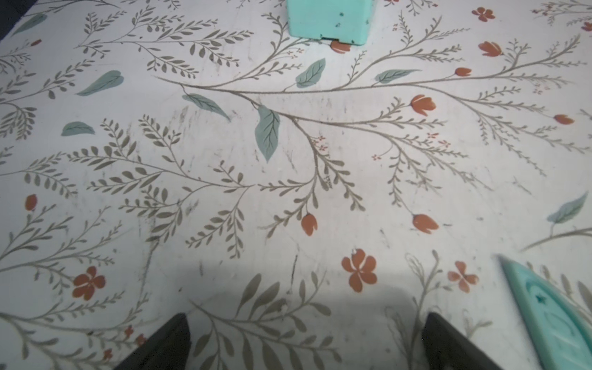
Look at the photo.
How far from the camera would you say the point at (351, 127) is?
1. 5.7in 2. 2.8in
1
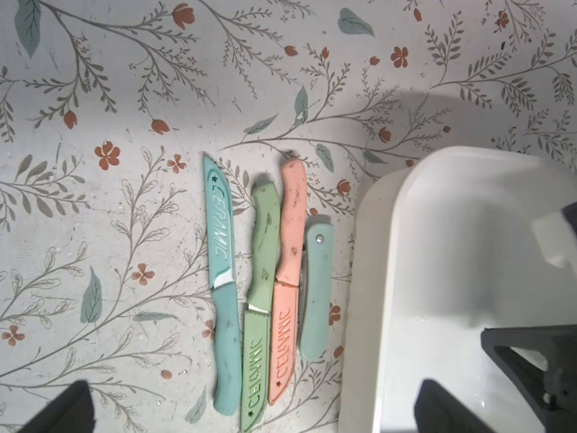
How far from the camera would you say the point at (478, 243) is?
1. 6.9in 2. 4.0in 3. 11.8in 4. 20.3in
3
